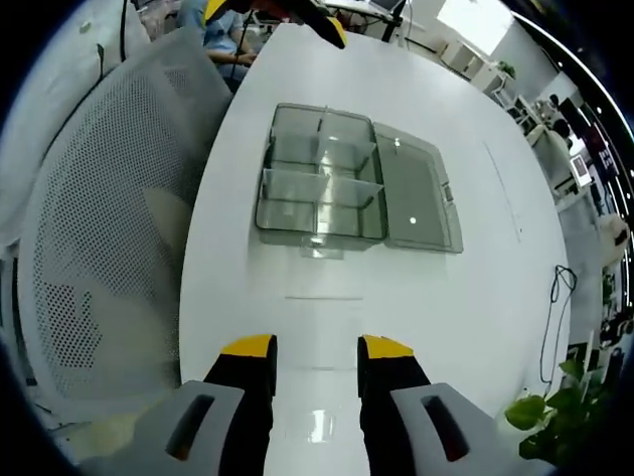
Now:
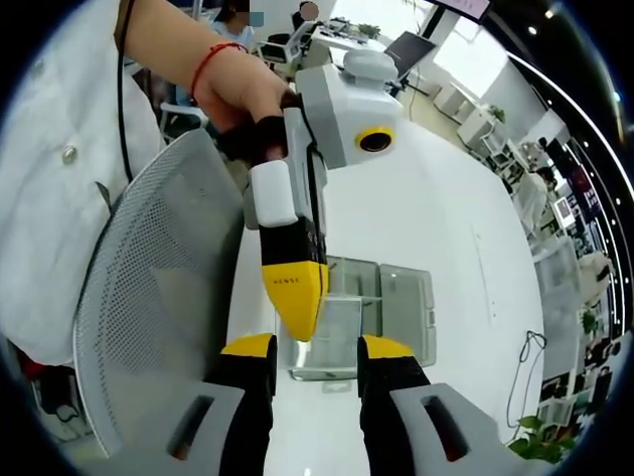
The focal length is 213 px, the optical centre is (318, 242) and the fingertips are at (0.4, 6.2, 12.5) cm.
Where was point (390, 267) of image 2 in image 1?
[389, 129]
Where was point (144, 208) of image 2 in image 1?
[128, 78]
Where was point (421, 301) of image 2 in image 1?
[432, 180]
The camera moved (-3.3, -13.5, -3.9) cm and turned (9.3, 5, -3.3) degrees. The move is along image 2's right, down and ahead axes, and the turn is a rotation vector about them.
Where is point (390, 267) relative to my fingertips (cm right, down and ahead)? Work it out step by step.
In image 1: (389, 129)
Lens distortion: too large to triangulate
Depth ≈ 30.5 cm
Right of the camera ≈ 10.9 cm
Down from the camera ≈ 3.8 cm
From the fingertips = (right, down, depth) − fingertips = (10.9, 3.8, 30.5) − (0.4, 6.2, 12.5) = (10.5, -2.4, 18.0) cm
Between the fingers? no
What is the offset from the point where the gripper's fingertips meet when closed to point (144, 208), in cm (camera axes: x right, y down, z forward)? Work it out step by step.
In image 1: (128, 78)
Lens distortion: too large to triangulate
Depth ≈ 15.4 cm
Right of the camera ≈ -16.8 cm
Down from the camera ≈ -3.2 cm
From the fingertips = (right, down, depth) − fingertips = (-16.8, -3.2, 15.4) − (0.4, 6.2, 12.5) = (-17.2, -9.4, 2.9) cm
Between the fingers? no
